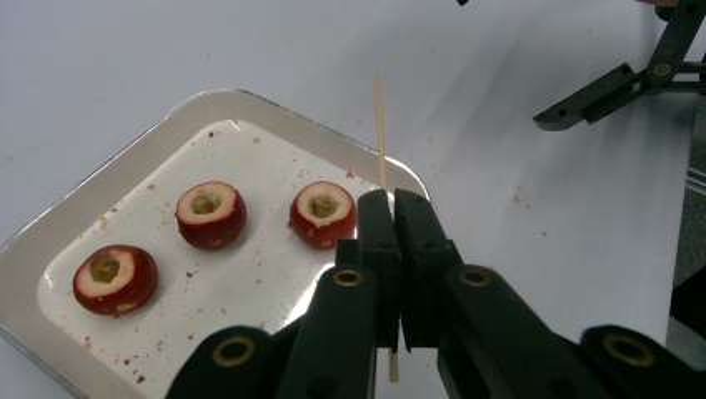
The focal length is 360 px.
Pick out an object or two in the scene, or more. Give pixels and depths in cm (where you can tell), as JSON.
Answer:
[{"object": "white tray", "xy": [125, 167], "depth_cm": 18.1}, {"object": "thin wooden skewer", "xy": [380, 125]}]

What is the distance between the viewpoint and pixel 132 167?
18.4 cm

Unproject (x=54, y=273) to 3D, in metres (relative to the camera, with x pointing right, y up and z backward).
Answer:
(-0.134, -0.034, -0.161)

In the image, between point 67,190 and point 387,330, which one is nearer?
point 387,330

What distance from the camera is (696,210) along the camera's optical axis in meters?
0.931

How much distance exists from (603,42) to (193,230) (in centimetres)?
32.6

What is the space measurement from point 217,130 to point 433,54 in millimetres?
164

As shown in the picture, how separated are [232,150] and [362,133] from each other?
0.076 metres

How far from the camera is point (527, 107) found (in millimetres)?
238

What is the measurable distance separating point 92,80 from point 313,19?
0.162 metres

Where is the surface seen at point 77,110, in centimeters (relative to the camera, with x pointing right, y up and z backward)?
(-16.8, 5.4, -21.9)

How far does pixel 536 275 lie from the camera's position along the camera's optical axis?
0.567 feet

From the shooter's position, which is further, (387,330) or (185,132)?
(185,132)

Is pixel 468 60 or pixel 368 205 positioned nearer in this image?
pixel 368 205

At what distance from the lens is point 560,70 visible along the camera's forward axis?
0.854 feet

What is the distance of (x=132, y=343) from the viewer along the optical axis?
146 mm

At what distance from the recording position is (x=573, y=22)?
11.67 inches

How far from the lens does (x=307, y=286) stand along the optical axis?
16.2 cm
